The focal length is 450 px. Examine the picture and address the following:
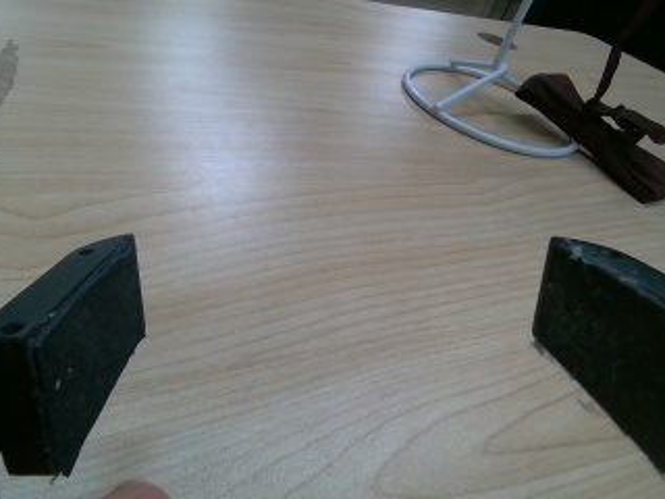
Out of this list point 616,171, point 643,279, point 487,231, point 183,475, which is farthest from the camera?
point 616,171

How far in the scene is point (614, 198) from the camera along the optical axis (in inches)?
11.51

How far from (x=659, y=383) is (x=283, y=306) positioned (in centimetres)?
10.6

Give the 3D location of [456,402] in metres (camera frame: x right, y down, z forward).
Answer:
(0.039, 0.049, 0.147)

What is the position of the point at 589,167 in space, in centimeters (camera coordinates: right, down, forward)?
(17.2, -5.5, 31.8)

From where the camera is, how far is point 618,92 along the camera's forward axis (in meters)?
0.48

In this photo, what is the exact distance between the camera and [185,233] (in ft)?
0.55

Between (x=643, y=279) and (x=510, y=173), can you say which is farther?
(x=510, y=173)

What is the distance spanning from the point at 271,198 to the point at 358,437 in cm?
10.8

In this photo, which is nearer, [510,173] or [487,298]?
[487,298]

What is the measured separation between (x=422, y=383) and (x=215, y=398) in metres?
0.07

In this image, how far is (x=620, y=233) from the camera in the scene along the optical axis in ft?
0.86

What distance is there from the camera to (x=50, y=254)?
0.14m

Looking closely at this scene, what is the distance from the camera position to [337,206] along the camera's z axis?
207mm

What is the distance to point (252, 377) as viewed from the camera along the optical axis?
13.2 centimetres

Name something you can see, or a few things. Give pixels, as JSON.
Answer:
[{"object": "bow tie", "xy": [603, 129]}]

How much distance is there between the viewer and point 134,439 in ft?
0.36

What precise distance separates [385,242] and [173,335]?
0.10m
